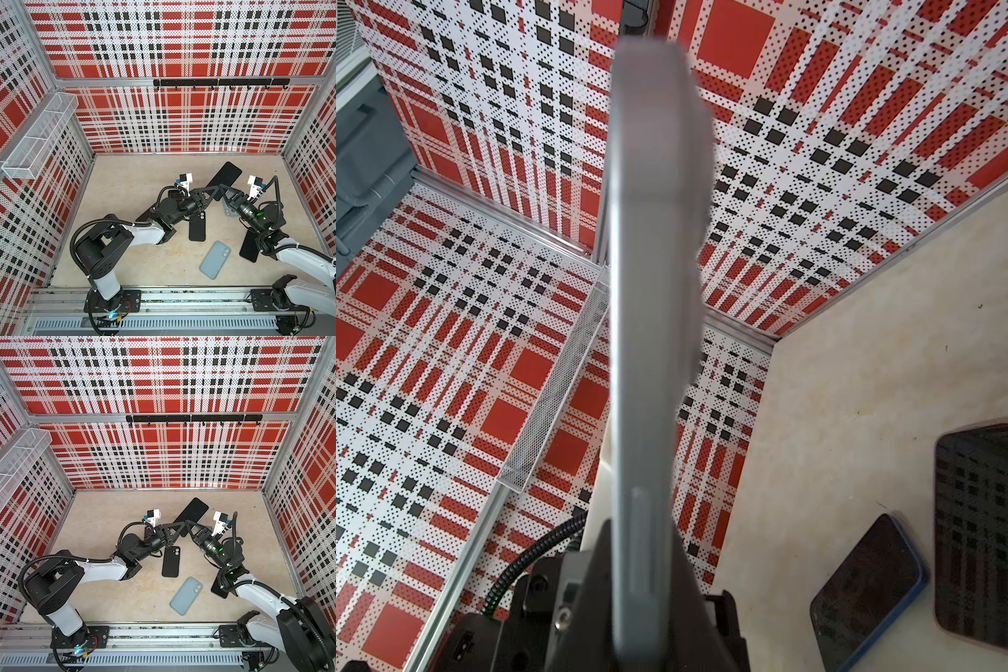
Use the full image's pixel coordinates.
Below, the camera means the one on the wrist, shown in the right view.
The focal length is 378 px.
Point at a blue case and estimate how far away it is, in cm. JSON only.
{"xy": [866, 586], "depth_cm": 36.1}
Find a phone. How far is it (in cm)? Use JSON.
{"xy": [654, 232], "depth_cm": 4.0}
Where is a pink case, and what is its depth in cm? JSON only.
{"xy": [985, 535], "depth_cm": 28.0}
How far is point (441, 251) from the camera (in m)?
0.875
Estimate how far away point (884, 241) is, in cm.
59.8
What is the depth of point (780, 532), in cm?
54.0
